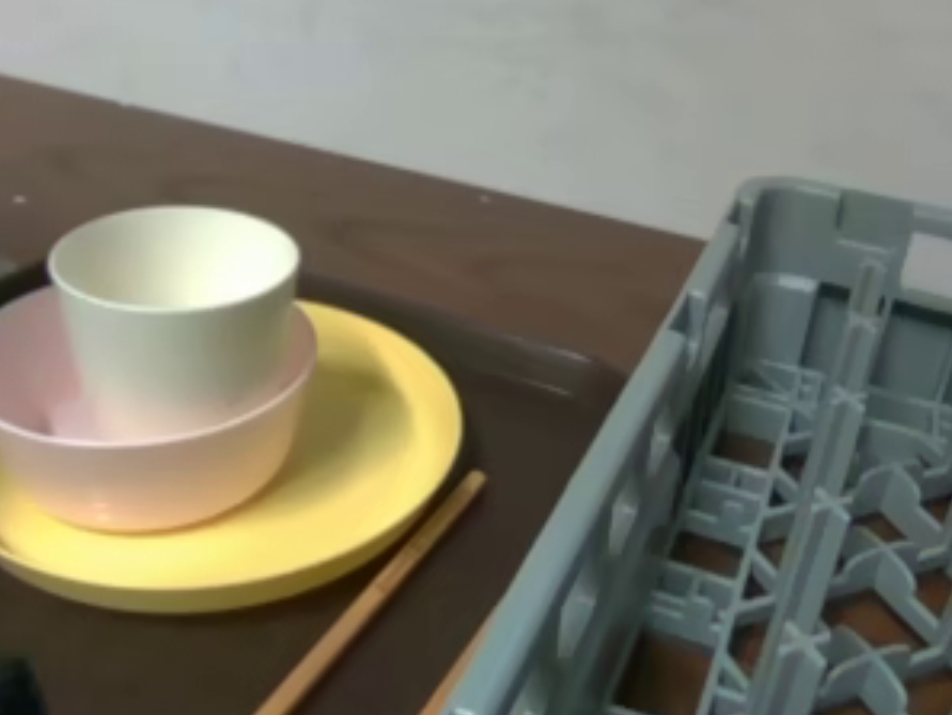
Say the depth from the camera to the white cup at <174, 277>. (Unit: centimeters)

35.5 cm

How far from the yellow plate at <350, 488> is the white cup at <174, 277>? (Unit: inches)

3.8 in

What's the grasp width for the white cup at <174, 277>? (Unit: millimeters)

69 mm

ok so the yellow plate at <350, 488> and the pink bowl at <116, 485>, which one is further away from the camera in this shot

The yellow plate

